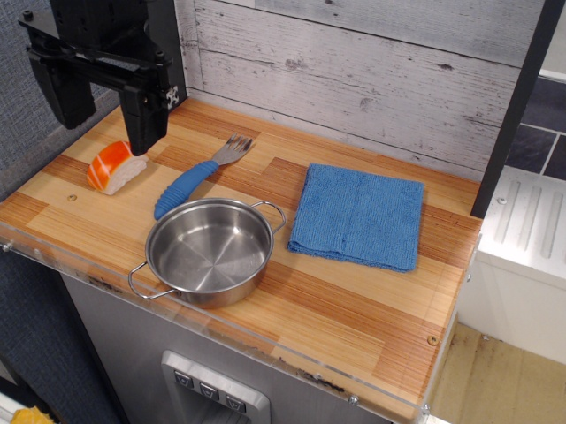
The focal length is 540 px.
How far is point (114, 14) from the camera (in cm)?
28.9
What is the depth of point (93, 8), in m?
0.274
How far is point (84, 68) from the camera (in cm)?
31.0
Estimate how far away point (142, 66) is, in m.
0.299
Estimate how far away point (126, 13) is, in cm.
29.7
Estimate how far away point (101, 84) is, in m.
0.312
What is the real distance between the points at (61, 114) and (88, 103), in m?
0.022
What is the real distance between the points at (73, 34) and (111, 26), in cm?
2.0
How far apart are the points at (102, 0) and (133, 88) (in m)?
0.046
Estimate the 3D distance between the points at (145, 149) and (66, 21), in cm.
8.0
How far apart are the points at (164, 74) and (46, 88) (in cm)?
8.6
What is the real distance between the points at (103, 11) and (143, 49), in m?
0.027
